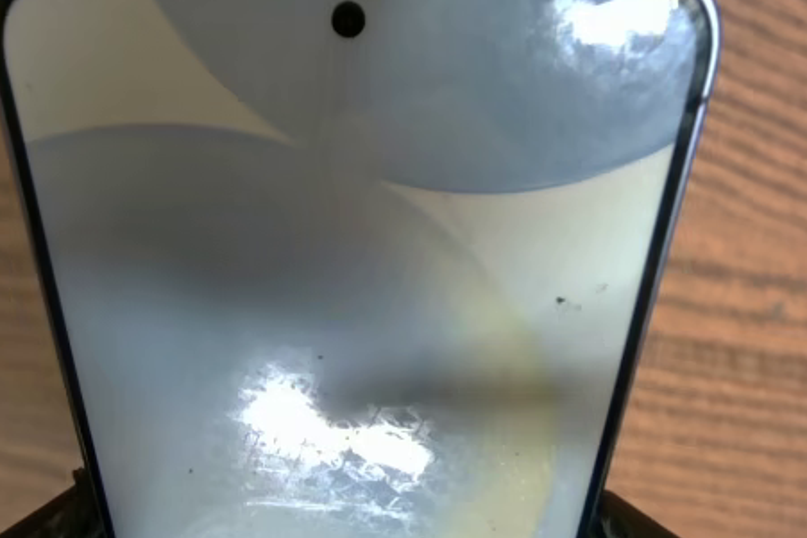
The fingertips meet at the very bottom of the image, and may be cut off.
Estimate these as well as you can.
| Euclidean distance to the phone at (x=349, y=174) from fingertips | 5.8 centimetres. |
